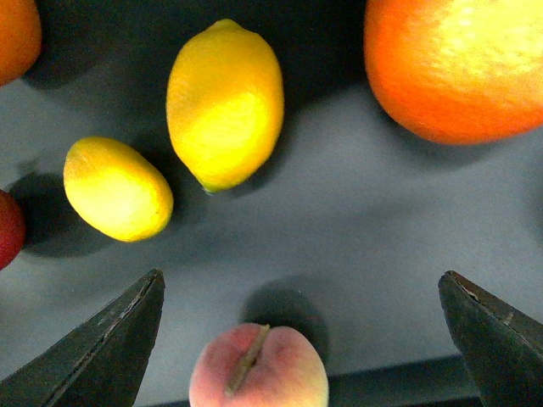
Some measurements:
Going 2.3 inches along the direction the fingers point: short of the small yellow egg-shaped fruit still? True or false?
True
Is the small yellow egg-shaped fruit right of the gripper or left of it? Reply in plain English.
To center on the small yellow egg-shaped fruit, the arm must translate left.
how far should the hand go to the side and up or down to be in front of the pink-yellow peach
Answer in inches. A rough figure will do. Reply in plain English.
To line the gripper up with the pink-yellow peach, it should move 1 inch left and 4 inches down.
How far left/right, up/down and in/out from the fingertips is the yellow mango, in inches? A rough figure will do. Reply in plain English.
In the tool frame, the yellow mango is offset from the fingertips by 1 inch left, 1 inch up and 4 inches forward.
